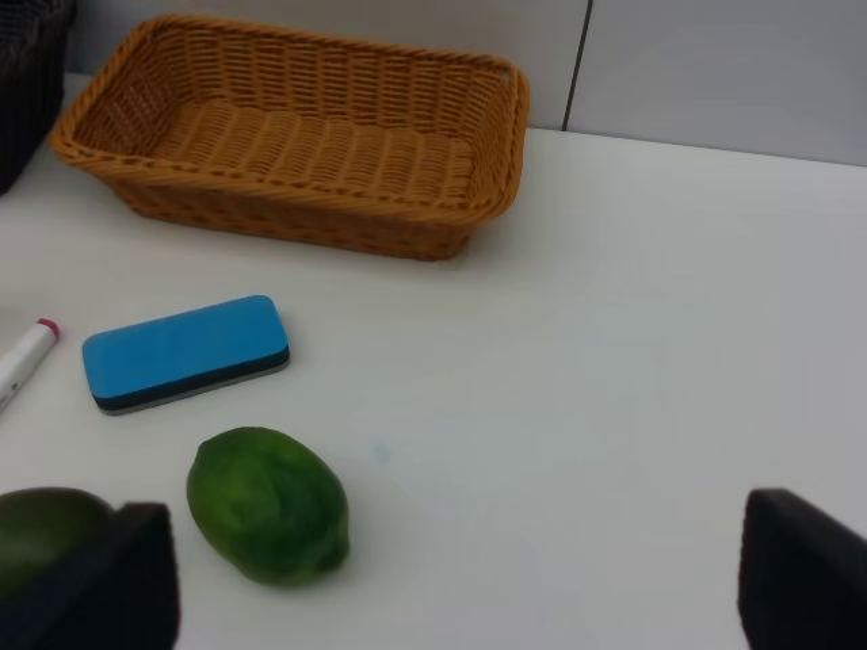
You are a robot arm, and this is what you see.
Query: Discarding the one that sits higher in the picture, which of the green fruit at column 268, row 507 or the blue eraser is kept?
Result: The green fruit
Query: If a printed copy of the photo were rotated by 180 degrees once, where would the blue eraser be, left or right?
Result: Right
Query: If a tool sits on the right side of the blue eraser in the camera's view and pushes it sideways, will the blue eraser move away from the gripper?
Result: Yes
Query: Were the photo reflected across its horizontal midline, where would the green fruit at column 268, row 507 end up, right or left?
Result: Left
